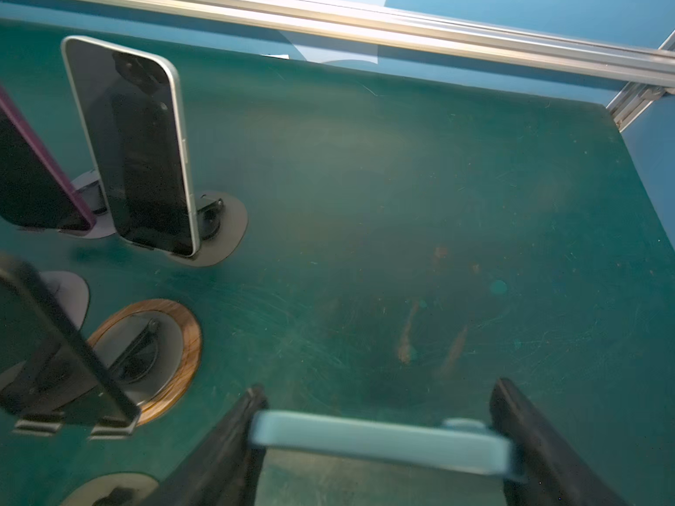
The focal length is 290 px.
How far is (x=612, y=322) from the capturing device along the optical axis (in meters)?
0.281

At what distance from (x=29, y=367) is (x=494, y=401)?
8.68 inches

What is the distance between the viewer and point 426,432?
0.233 feet

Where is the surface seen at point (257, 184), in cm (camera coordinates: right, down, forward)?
(-9.1, -7.6, 35.1)

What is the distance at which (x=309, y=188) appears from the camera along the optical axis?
13.73 inches

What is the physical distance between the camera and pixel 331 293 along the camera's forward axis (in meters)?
0.297

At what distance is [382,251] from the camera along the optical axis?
314mm

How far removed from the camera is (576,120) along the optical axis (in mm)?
401

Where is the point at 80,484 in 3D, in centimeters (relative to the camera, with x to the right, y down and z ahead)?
(-18.0, 15.3, 24.7)

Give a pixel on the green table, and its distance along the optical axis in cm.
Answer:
[449, 217], 33.3 cm

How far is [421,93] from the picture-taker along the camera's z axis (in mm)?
421

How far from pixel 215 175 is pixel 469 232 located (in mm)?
301

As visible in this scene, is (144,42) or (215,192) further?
(144,42)

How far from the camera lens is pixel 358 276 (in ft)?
0.995

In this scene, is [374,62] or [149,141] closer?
[149,141]

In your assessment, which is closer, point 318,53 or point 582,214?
point 582,214

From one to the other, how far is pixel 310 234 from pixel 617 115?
0.523m

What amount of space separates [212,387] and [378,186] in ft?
0.821
